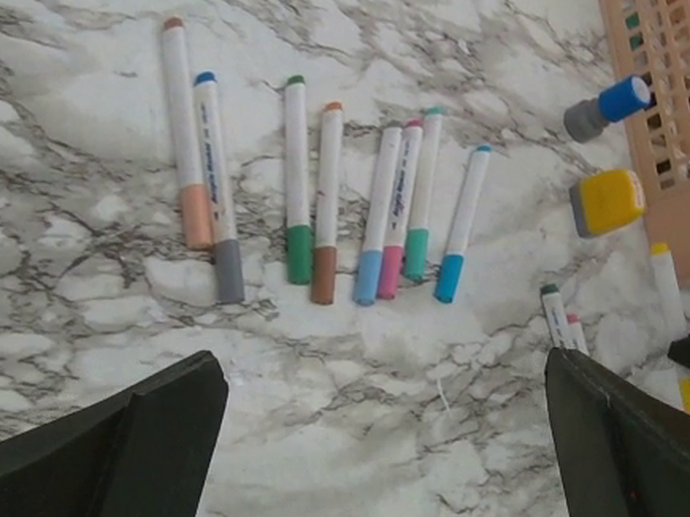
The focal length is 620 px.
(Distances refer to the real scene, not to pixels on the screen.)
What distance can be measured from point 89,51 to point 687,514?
32.8 centimetres

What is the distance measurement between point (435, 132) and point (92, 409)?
33.7cm

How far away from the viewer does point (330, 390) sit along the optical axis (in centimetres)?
33.3

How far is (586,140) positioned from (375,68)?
0.204 metres

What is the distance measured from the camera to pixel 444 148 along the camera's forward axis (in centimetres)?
42.5

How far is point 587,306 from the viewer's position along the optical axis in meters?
0.455

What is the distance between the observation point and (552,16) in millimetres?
538

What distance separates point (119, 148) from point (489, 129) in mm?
258

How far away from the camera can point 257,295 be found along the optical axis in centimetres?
32.8

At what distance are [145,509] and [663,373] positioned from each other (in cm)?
48.0

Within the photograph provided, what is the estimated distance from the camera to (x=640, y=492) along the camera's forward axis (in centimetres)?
8.6

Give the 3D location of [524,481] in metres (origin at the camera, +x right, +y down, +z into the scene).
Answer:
(0.114, 0.142, 0.379)

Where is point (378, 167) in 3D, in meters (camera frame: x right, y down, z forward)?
(0.021, -0.056, 0.385)

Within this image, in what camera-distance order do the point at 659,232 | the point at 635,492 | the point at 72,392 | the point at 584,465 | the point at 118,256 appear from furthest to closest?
the point at 659,232, the point at 118,256, the point at 72,392, the point at 584,465, the point at 635,492

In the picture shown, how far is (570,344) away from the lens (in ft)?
1.385

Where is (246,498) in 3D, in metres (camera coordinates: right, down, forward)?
(-0.046, 0.114, 0.295)

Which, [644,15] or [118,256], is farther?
[644,15]

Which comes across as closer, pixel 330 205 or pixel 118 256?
pixel 118 256

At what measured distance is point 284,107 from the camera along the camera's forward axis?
1.207 ft

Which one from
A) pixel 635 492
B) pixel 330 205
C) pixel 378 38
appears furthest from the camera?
pixel 378 38

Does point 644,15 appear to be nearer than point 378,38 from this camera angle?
No

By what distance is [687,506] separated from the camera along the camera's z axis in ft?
0.230

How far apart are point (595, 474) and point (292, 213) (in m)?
0.257
